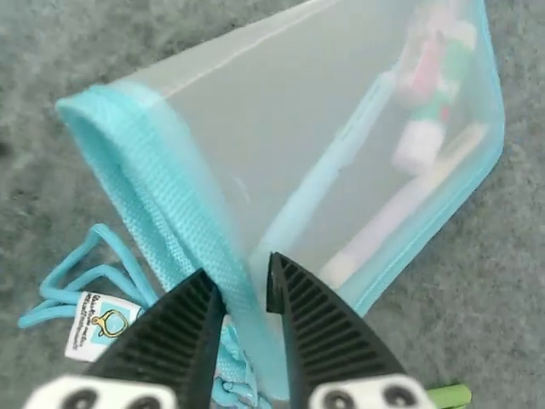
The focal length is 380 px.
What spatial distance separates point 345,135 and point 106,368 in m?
0.159

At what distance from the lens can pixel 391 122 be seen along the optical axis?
21.4 cm

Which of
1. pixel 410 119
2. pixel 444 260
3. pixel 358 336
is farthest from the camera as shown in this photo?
pixel 444 260

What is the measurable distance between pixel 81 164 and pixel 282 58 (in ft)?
0.379

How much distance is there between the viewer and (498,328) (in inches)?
9.95

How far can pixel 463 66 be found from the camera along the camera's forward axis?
0.221 metres

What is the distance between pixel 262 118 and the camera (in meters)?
0.178

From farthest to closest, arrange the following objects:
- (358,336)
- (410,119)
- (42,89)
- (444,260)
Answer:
(444,260), (410,119), (42,89), (358,336)

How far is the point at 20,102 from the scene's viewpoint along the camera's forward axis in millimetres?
191

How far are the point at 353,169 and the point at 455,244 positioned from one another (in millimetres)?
90

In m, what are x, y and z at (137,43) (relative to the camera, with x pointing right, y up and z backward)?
(-0.074, 0.083, -0.199)

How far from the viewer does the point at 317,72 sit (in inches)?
7.57

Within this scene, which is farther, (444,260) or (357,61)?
(444,260)

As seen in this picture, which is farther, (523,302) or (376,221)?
(523,302)

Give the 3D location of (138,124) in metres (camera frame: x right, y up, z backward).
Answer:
(-0.034, 0.019, -0.091)

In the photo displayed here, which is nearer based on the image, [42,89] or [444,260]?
[42,89]

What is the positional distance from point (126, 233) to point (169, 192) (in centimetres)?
12.1

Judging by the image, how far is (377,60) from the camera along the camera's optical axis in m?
0.209

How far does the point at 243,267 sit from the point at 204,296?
1.5 centimetres

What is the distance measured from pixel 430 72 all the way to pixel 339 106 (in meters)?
0.061

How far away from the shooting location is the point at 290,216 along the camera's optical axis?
0.190m

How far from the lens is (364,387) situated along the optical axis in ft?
0.247

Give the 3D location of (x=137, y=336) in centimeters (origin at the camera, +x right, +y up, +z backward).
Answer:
(-3.3, -3.0, -8.8)
